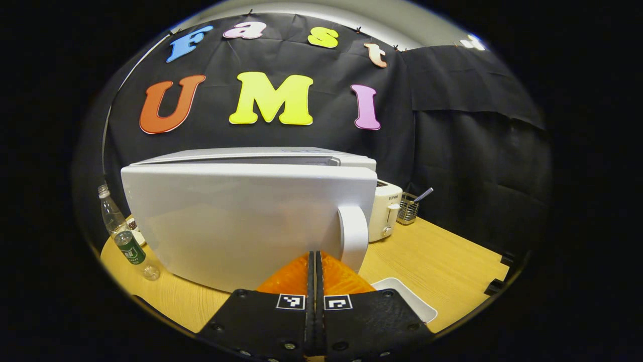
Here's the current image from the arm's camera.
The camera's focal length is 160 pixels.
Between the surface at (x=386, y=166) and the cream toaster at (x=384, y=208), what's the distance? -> 22 in or so.
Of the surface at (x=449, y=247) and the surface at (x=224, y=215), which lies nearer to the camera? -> Looks like the surface at (x=224, y=215).
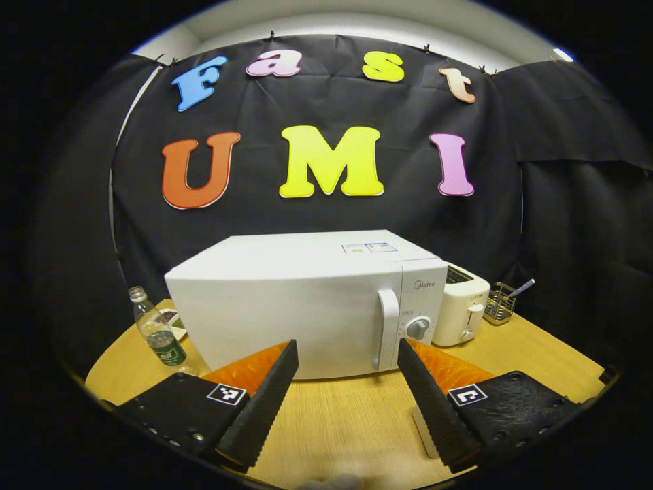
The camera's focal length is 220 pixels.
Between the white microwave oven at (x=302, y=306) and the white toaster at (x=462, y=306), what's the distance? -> 11 in or so.
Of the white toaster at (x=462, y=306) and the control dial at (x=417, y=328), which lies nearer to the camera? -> Looks like the control dial.
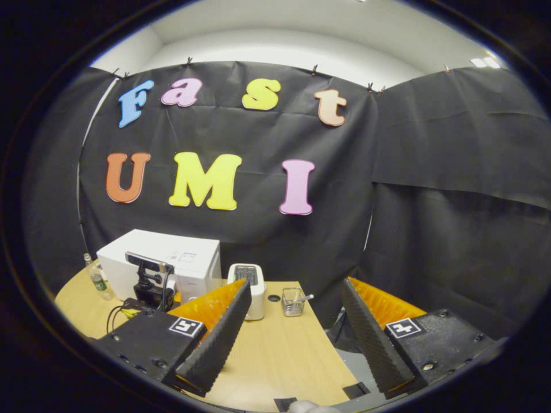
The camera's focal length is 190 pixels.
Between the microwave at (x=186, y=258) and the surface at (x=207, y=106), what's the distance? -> 33 in or so.
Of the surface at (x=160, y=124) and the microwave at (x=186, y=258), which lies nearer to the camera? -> Looks like the microwave at (x=186, y=258).
